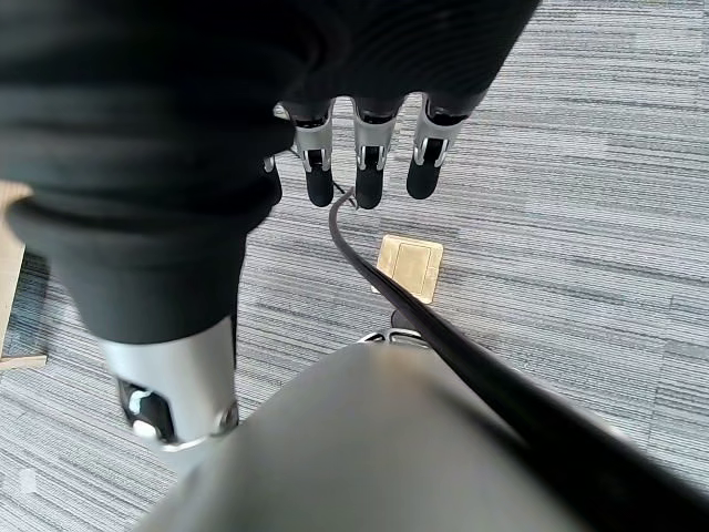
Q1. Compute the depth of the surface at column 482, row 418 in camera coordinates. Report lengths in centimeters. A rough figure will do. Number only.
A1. 6

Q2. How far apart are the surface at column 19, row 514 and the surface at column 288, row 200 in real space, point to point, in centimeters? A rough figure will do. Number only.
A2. 98

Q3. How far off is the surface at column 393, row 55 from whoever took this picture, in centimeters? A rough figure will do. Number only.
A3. 6

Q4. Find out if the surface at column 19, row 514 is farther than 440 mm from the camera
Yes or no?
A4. yes

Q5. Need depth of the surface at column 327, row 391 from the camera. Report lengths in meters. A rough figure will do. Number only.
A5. 0.08

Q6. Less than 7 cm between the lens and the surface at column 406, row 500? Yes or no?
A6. yes

